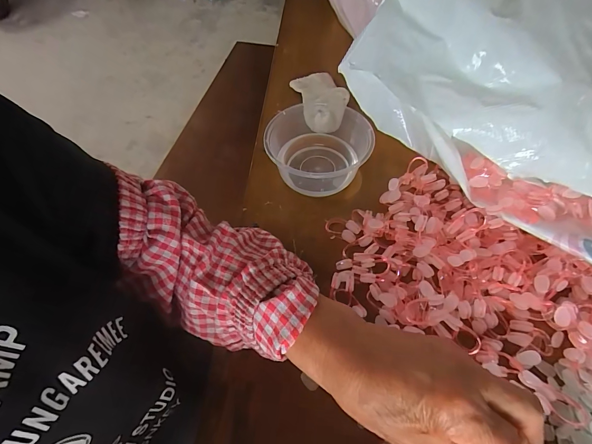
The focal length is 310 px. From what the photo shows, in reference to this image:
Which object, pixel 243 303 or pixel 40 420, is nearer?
pixel 40 420

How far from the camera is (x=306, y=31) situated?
54.7cm

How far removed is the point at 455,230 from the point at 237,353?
23.7cm

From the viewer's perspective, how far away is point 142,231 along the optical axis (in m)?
0.237

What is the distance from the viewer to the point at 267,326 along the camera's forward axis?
0.712 feet

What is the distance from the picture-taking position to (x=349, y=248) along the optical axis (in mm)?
326

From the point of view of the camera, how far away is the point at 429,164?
36.9cm

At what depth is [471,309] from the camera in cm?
27.2

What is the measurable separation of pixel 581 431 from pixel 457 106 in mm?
274

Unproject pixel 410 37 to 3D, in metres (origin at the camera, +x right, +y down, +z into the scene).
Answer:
(0.103, -0.165, 0.276)

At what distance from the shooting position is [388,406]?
171 millimetres

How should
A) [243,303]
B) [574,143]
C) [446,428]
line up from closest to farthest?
[446,428] → [243,303] → [574,143]

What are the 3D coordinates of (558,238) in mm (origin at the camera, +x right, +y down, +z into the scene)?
(237, 15, 278)

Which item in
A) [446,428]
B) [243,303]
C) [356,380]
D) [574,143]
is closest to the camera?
[446,428]

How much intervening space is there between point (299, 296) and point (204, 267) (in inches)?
3.35

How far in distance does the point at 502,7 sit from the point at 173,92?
5.709ft

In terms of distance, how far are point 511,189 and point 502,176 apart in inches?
0.84

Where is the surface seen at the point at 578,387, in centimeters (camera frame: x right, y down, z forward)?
(22.9, 13.4, 24.9)

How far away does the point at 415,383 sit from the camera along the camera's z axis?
16.7 centimetres

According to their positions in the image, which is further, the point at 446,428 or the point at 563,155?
the point at 563,155

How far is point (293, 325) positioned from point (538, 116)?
265mm

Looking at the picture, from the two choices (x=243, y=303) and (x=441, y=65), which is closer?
(x=243, y=303)

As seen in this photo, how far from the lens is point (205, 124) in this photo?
2.667ft
